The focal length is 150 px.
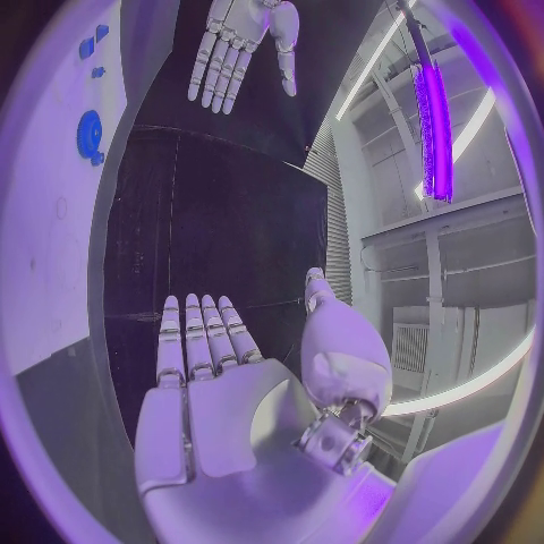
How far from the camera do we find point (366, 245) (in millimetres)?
1509
